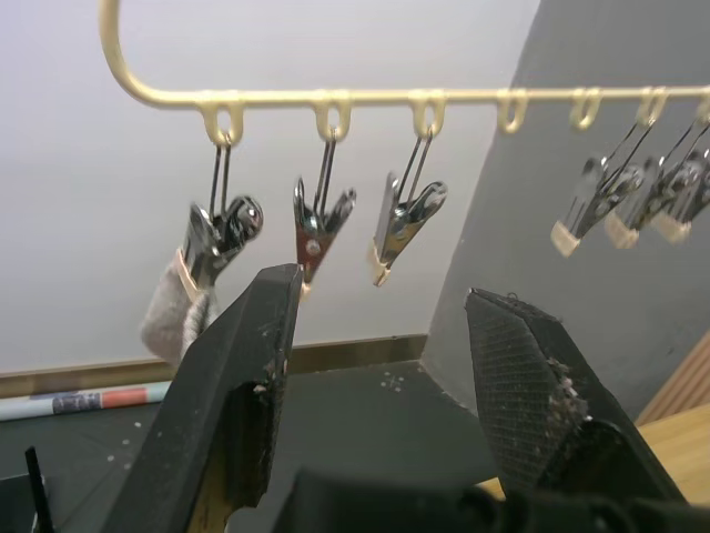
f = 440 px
the surface at <16, 375>/the surface at <487, 372> farther from lens ... The surface at <16, 375>
Euclidean the surface at <487, 372>–the surface at <41, 402> ... 110.0cm
the surface at <673, 445>–the surface at <610, 418> distance ... 37.3cm
the surface at <41, 402> or the surface at <610, 418> farther away ... The surface at <41, 402>
measured distance the surface at <180, 389> to the surface at <686, 202> ... 27.3cm
the surface at <686, 202> z distance from camera ... 23.4cm
